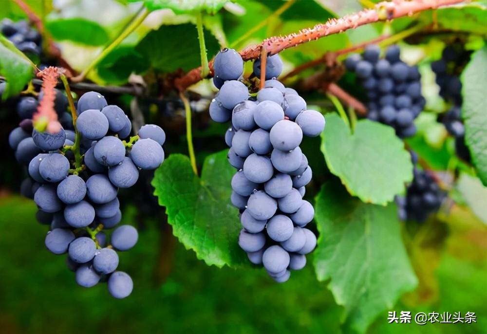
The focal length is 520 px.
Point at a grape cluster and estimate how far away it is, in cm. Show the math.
Position in the image: (268, 163)
Edge pixels: (234, 50), (287, 278)
Span in the image = √((287 − 234)² + (278 − 50)²) = 234 px
Actual span ≈ 12.7 cm
Depth = focal length × actual span ÷ span in the image = 520 × 12.7 ÷ 234 = 28.2 cm
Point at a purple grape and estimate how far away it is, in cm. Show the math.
Position in the image: (147, 154)
Edge pixels: (131, 148), (163, 160)
Span in the image = √((163 − 131)² + (160 − 148)²) = 34 px
Actual span ≈ 1.9 cm
Depth = focal length × actual span ÷ span in the image = 520 × 1.9 ÷ 34 = 29.1 cm
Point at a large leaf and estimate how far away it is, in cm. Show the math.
Position in the image: (201, 208)
Edge pixels: (175, 154), (229, 265)
Span in the image = √((229 − 175)² + (265 − 154)²) = 123 px
Actual span ≈ 8.0 cm
Depth = focal length × actual span ÷ span in the image = 520 × 8.0 ÷ 123 = 33.8 cm
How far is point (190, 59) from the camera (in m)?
0.380
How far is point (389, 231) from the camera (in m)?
0.433
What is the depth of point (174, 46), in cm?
37.7
